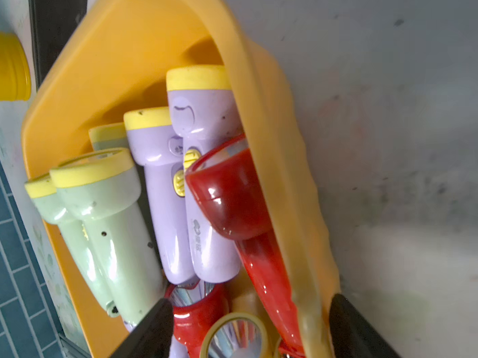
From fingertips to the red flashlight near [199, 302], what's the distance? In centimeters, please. Around 6.1 cm to the red flashlight near [199, 302].
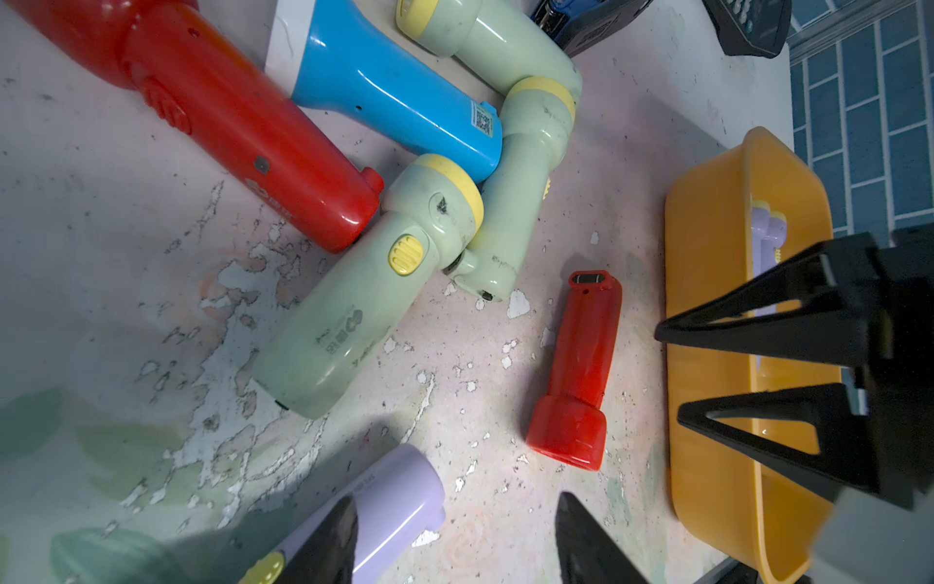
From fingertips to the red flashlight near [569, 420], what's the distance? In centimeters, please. Around 11.6 cm to the red flashlight near [569, 420].
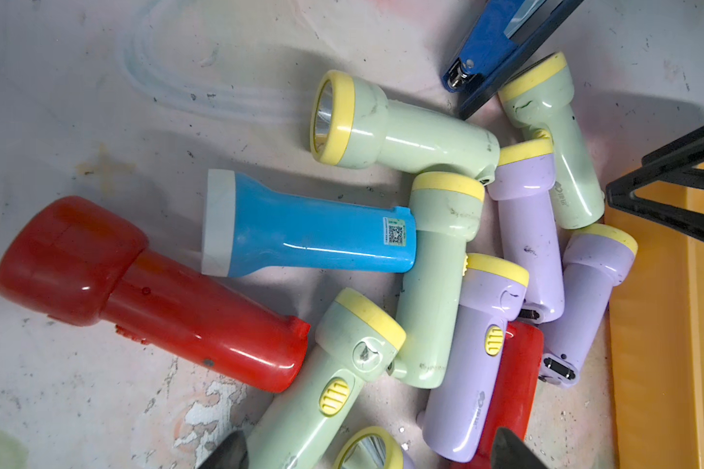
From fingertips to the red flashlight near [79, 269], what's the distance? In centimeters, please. Around 12.5 cm to the red flashlight near [79, 269].
